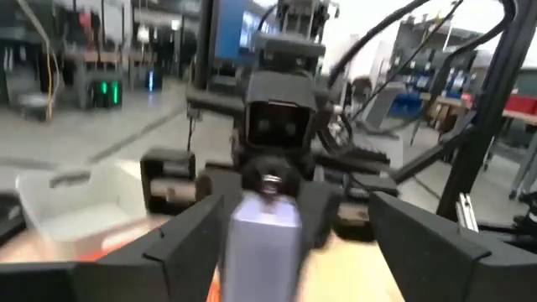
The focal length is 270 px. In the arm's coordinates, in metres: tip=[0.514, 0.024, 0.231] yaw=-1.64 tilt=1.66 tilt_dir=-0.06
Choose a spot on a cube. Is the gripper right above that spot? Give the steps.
Cube: at (264, 239)
Where the gripper would land: (290, 230)
Error right in the image ≈ -0.011 m
Error up in the image ≈ -0.003 m
Image right, in the arm's axes = (cos(yaw), sin(yaw)) = (cos(-1.64), sin(-1.64)) = (-0.069, -0.998)
Image up, in the arm's axes = (-sin(yaw), cos(yaw)) = (0.998, -0.069)
Move = error right × image right + error up × image up = -0.011 × (-0.069, -0.998) + (-0.003) × (0.998, -0.069) = (-0.002, 0.011) m
Goal = tip + move = (0.514, 0.024) + (-0.002, 0.011) = (0.512, 0.035) m
Length of the move = √((-0.002)² + 0.011²) = 0.011 m
Lined up (within 0.02 m)? 0.011 < 0.02, so yes
